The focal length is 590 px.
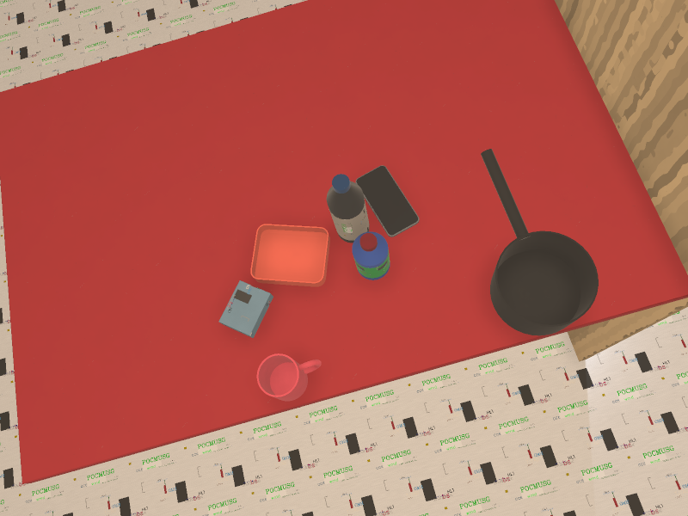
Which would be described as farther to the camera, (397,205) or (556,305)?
(397,205)

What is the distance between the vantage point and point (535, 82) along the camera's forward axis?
1.224 meters

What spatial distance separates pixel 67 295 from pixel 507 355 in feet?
4.200

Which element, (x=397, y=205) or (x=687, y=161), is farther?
(x=397, y=205)

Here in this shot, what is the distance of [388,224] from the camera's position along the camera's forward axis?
115.4 centimetres

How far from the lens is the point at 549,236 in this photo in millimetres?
1036

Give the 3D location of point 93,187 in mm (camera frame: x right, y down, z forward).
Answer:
(-541, -153, 1265)

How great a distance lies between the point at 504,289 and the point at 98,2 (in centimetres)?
224.0

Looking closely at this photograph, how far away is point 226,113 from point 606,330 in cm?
109.3

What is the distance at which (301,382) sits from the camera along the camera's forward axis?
102.7 centimetres

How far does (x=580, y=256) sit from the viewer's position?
1.029 m

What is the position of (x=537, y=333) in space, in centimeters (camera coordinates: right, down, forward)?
(34.4, 13.4, 104.1)

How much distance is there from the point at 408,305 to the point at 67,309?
2.249ft

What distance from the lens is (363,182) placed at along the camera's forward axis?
1188mm

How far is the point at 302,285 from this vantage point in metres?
1.136

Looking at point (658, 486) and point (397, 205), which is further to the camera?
point (658, 486)

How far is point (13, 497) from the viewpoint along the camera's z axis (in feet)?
6.164
